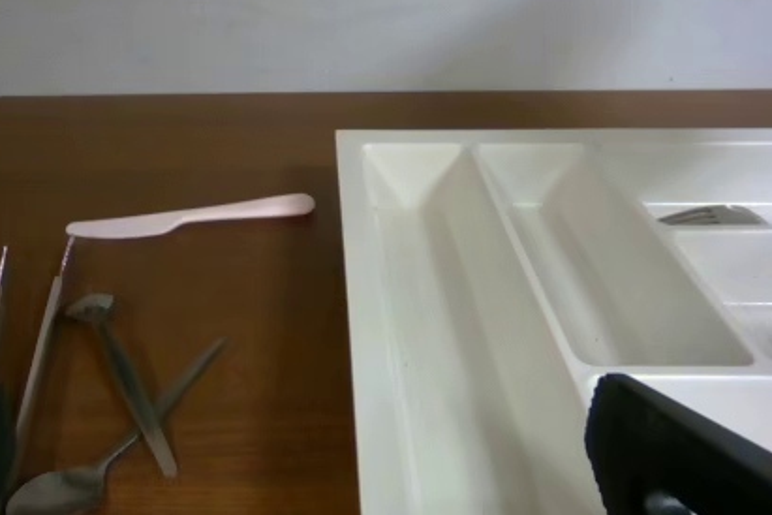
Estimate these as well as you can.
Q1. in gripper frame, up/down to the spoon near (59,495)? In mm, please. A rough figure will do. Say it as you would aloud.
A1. down one hundred fifty-seven millimetres

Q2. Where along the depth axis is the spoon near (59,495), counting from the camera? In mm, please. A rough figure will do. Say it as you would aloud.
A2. two hundred sixty millimetres

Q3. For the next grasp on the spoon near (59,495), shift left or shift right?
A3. left

